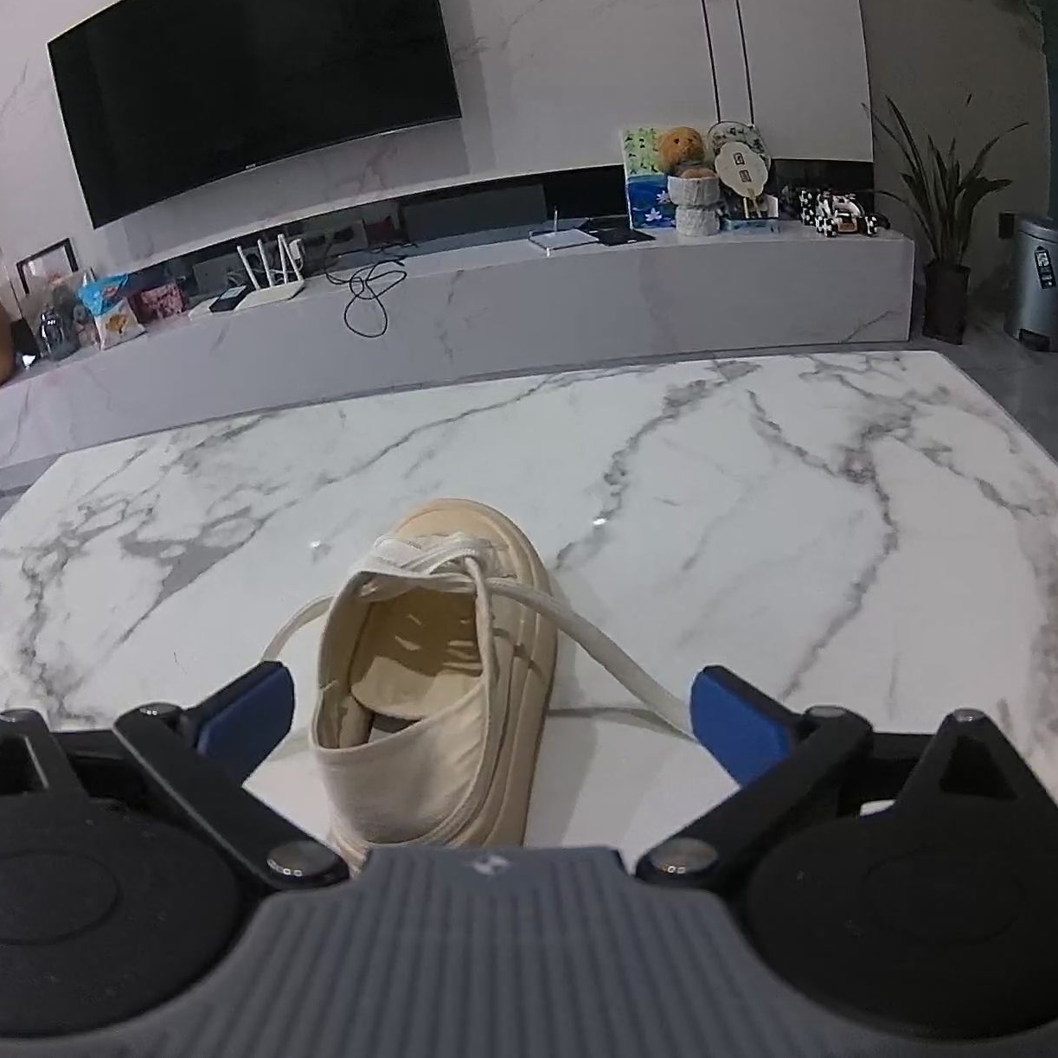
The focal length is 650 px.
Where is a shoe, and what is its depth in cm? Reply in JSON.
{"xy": [441, 634], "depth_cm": 33.5}
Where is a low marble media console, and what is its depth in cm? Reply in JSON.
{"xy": [508, 306], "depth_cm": 160.9}
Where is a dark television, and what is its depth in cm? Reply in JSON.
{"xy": [287, 44], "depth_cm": 133.1}
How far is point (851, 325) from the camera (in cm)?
154.8
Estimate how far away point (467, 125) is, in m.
1.566
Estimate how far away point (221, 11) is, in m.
1.255
